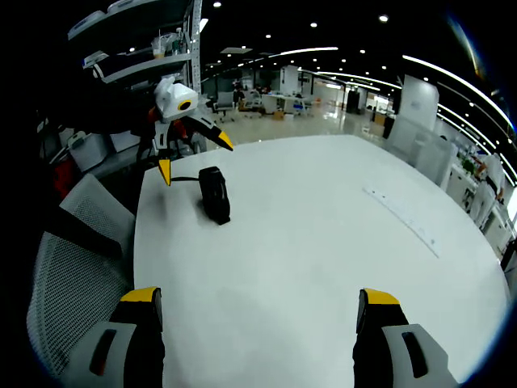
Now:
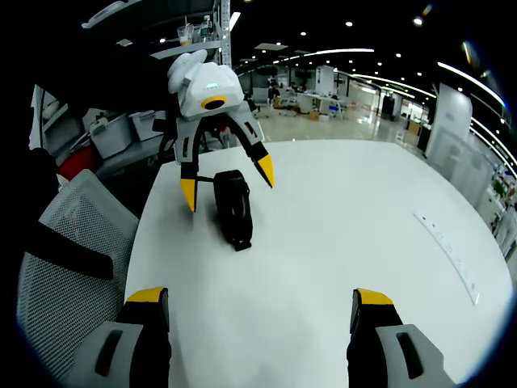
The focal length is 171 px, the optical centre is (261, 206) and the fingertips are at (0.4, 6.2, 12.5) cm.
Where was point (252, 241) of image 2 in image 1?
[230, 217]
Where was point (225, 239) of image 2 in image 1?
[210, 218]
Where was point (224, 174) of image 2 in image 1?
[206, 169]
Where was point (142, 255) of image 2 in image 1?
[145, 239]
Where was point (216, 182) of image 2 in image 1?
[202, 175]
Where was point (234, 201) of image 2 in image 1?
[216, 188]
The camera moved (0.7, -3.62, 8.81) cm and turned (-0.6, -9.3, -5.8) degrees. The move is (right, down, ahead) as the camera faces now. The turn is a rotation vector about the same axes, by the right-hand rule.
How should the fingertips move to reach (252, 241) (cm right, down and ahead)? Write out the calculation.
In image 1: (230, 217)
Lens distortion: small
With the camera's turn undone = (230, 217) rotated by (0.6, 9.3, 5.8) degrees = (257, 213)
Disparity in y = 213 - 241 = -28 px
Pixels from centre = 213 - 206 = 7 px
Depth = (focal length * move down - pixels from centre * move ahead) / disparity = (171 * (-3.62) - 7 * 8.81) / (-28) = (-619.02 - 61.67) / (-28) = -680.69 / (-28) = 24.3 cm
Right of the camera = (x - centre x) * depth / focal length = (252 - 261) * 24.3 / 171 = -1.3 cm
Down from the camera = (y - centre y) * depth / focal length = (241 - 206) * 24.3 / 171 = 5.0 cm
From the fingertips = (right, down, depth) - fingertips = (-1.3, 5.0, 24.3) - (0.4, 6.2, 12.5) = (-1.7, -1.2, 11.8) cm
Is that point where the fingertips would close? no
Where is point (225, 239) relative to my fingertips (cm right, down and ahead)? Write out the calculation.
In image 1: (210, 218)
Lens distortion: small
With the camera's turn undone = (210, 218) rotated by (0.6, 9.3, 5.8) degrees = (238, 212)
Disparity in y = 212 - 239 = -27 px
Pixels from centre = 212 - 206 = 6 px
Depth = (focal length * move down - pixels from centre * move ahead) / disparity = (171 * (-3.62) - 6 * 8.81) / (-27) = (-619.02 - 52.86) / (-27) = -671.88 / (-27) = 24.9 cm
Right of the camera = (x - centre x) * depth / focal length = (225 - 261) * 24.9 / 171 = -5.2 cm
Down from the camera = (y - centre y) * depth / focal length = (239 - 206) * 24.9 / 171 = 4.8 cm
From the fingertips = (right, down, depth) - fingertips = (-5.2, 4.8, 24.9) - (0.4, 6.2, 12.5) = (-5.6, -1.4, 12.4) cm
Is that point where the fingertips would close? no
